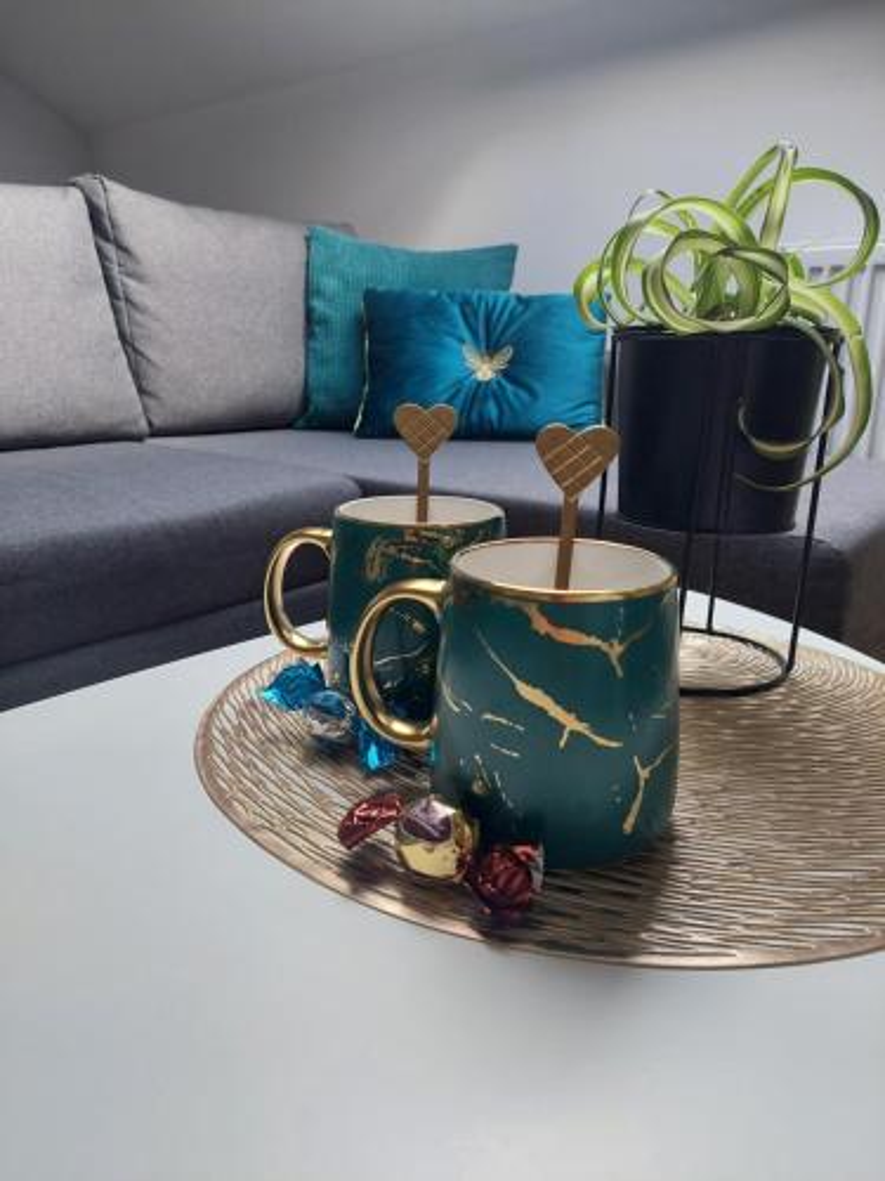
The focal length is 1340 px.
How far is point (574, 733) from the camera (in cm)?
55.8
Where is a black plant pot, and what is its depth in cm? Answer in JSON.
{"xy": [706, 426], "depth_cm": 76.4}
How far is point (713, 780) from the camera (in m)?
0.658
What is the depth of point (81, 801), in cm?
63.5
